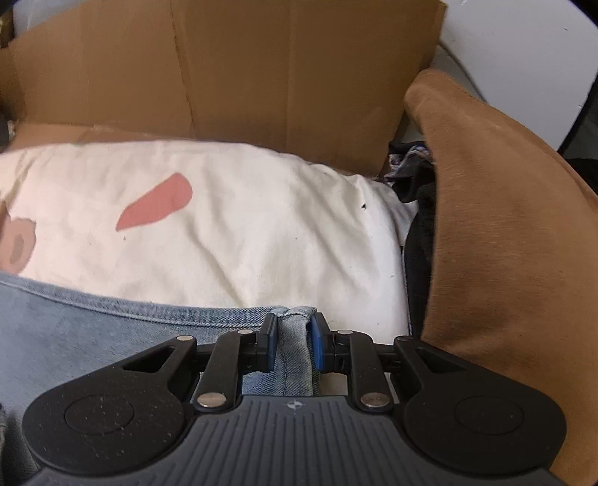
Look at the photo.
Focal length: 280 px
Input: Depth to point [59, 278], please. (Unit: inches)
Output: It's about 6.7 in away.
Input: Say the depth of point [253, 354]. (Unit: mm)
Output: I'd say 90 mm.
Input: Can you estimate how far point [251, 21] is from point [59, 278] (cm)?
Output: Roughly 26.9 cm.
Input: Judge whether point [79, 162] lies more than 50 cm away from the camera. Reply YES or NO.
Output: NO
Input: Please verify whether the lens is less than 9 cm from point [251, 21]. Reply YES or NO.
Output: NO
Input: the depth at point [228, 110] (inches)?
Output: Maybe 10.1 in.
